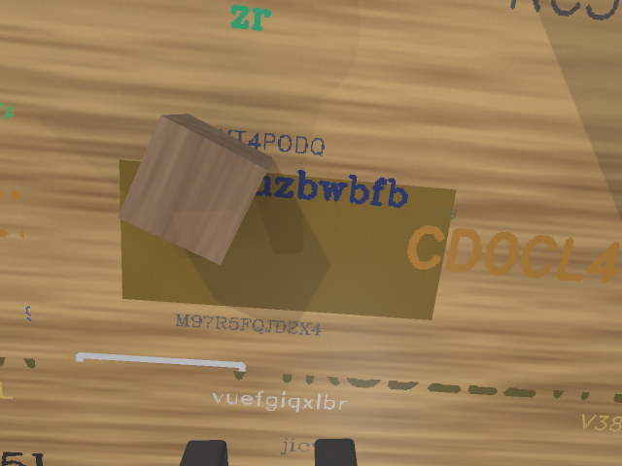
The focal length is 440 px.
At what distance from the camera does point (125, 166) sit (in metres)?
0.14

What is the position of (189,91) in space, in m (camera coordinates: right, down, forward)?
(-0.038, -0.045, 0.138)

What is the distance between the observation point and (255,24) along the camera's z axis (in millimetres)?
133

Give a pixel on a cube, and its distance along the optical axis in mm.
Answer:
[194,185], 116 mm

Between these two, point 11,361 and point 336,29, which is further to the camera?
point 11,361

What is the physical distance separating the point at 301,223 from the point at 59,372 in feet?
0.35

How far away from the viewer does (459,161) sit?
147 millimetres

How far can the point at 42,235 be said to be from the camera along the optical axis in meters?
0.15

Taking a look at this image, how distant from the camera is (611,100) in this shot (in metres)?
0.14

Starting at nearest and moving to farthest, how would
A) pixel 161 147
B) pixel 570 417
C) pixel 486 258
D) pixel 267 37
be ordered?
pixel 161 147, pixel 267 37, pixel 486 258, pixel 570 417

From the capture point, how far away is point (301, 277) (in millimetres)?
156

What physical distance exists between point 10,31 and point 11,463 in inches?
6.34

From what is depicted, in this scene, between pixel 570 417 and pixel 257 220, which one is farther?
pixel 570 417

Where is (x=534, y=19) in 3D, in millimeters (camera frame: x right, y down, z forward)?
(69, -66, 136)

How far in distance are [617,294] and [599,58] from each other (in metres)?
0.09

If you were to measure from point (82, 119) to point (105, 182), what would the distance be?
0.067 feet

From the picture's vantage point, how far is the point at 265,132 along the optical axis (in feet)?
0.47

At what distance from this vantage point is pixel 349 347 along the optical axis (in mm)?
165
